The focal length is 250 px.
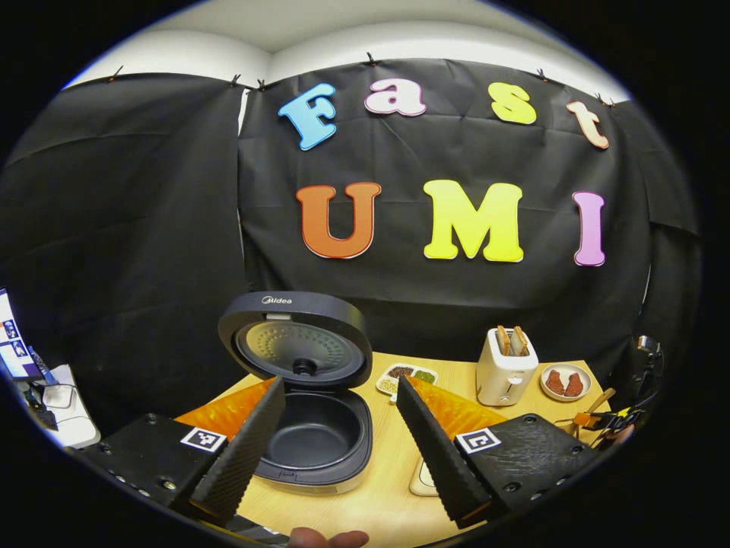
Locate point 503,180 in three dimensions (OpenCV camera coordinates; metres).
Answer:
(0.451, -0.339, 0.636)

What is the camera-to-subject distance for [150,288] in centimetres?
59.0

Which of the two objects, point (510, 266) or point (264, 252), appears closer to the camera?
point (510, 266)

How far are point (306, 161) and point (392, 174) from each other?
33.8 centimetres

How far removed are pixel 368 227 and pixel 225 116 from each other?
83.5 cm

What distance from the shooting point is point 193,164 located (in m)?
0.65

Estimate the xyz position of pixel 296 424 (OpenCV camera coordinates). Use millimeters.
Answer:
(-124, 322, 361)

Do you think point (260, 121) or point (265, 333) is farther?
point (260, 121)

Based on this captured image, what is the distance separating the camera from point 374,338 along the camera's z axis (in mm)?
842

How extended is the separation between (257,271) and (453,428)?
1.00m

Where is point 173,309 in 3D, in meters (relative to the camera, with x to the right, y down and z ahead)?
(-0.688, 0.144, 0.669)

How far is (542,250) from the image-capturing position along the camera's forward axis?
644 mm

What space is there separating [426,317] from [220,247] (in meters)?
0.81

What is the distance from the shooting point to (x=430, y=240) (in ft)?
2.48

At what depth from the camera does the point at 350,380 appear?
0.35 meters

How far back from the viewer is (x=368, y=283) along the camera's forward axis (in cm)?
82.7

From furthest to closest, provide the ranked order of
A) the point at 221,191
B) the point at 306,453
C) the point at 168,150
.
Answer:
the point at 221,191 > the point at 168,150 > the point at 306,453

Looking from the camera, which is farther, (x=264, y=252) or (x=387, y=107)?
(x=264, y=252)

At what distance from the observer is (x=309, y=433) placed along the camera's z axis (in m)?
0.35

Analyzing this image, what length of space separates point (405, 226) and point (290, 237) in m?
0.42

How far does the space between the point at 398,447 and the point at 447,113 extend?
1.05 m

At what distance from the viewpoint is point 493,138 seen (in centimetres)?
59.7

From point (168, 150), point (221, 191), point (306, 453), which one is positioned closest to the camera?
point (306, 453)
